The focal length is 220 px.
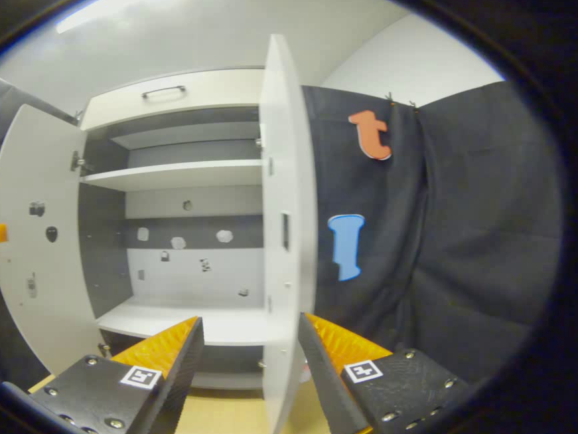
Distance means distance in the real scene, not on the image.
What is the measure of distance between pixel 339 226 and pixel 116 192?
78.7cm

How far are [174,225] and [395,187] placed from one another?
869 mm

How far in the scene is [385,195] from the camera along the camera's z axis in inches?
31.98

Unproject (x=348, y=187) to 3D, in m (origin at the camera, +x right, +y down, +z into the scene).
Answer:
(0.226, -0.127, 0.775)

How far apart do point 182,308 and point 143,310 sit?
13.8 cm

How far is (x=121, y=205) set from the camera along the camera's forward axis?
564 millimetres

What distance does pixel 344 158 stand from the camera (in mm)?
781

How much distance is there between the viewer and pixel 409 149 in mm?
797

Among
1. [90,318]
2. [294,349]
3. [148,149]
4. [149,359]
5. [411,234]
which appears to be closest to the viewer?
[149,359]

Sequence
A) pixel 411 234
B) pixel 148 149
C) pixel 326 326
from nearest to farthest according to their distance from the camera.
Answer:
pixel 326 326, pixel 148 149, pixel 411 234

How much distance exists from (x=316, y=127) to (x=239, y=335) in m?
0.832

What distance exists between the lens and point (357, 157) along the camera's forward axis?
791 mm

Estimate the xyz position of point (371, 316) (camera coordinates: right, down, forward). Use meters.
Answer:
(0.383, 0.471, 0.789)

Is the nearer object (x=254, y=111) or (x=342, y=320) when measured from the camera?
(x=254, y=111)

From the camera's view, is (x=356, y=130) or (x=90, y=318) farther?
(x=356, y=130)

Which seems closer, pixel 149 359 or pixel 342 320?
pixel 149 359

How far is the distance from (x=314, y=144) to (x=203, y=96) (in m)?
0.468

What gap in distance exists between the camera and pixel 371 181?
800mm

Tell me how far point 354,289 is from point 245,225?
50.3 cm

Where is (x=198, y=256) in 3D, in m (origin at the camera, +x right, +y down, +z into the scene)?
(-0.304, 0.152, 0.661)

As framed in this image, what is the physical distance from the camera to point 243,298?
701 mm

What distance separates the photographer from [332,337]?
0.105m

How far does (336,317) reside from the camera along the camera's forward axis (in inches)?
30.13
